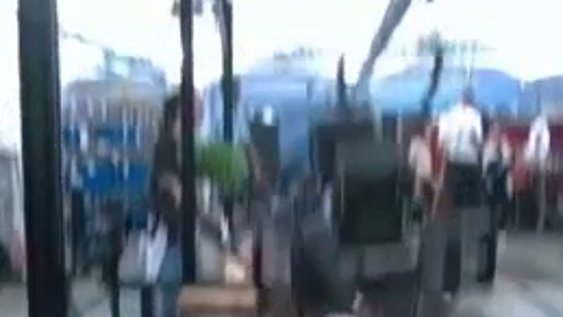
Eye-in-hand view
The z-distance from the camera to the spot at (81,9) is 4471 mm.
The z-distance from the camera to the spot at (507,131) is 5391 mm.
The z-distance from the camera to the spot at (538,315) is 4972 mm.
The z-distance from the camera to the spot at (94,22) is 4494 mm.
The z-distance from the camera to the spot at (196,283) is 2255 mm.
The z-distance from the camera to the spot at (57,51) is 731 mm.
